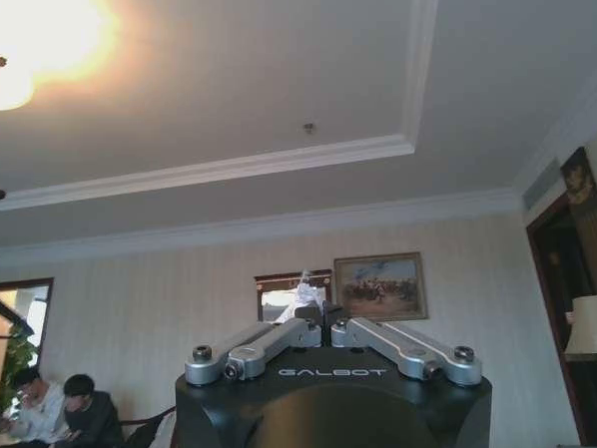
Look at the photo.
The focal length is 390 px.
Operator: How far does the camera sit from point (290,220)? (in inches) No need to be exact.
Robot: approx. 157 inches
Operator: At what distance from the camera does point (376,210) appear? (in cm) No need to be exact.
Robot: approx. 384 centimetres
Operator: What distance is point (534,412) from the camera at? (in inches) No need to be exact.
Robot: approx. 120 inches
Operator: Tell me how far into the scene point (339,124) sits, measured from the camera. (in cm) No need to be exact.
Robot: approx. 272 centimetres
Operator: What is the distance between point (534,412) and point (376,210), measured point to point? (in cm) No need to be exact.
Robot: approx. 211 centimetres
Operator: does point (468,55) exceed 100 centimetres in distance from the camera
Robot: yes
